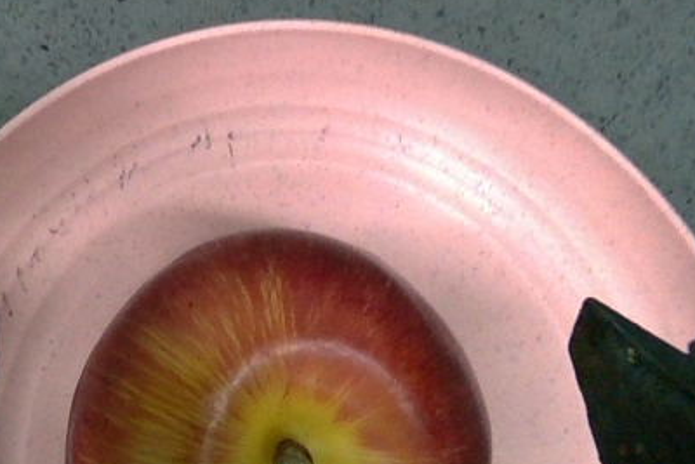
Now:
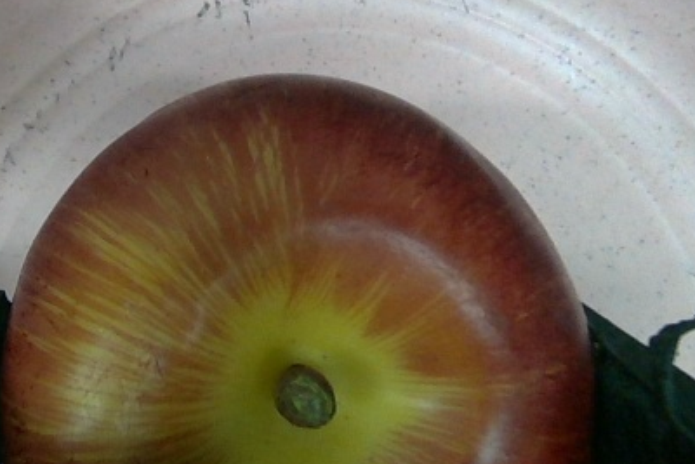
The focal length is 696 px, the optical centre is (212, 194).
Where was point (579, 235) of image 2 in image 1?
[490, 332]
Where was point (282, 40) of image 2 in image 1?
[257, 168]
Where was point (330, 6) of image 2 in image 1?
[296, 142]
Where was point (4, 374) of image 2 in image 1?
on the gripper
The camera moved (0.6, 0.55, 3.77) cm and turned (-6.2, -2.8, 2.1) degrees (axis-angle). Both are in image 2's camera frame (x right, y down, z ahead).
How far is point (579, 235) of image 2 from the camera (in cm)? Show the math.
In image 1: (490, 332)
Lens distortion: small
Without the rotation = (490, 332) rotated by (6.2, 2.8, -2.1) degrees = (529, 246)
Shift in x = 529 − 579 = -50 px
Pixels from centre = 529 − 212 = 317 px
Depth = (focal length × move right − pixels from centre × move ahead) / shift = (696 × 0.6 − 317 × 3.77) / (-50) = (417.6 − 1195.09) / (-50) = -777.49 / (-50) = 15.5 cm
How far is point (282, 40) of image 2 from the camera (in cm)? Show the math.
In image 1: (257, 168)
Lens distortion: small
Without the rotation = (257, 168) rotated by (6.2, 2.8, -2.1) degrees = (290, 89)
Shift in y = 89 − 40 = 49 px
Pixels from centre = 89 − 194 = -105 px
Depth = (focal length × move down − pixels from centre × move ahead) / shift = (696 × 0.55 − (-105) × 3.77) / 49 = (382.8 − (-395.85)) / 49 = 778.65 / 49 = 15.9 cm
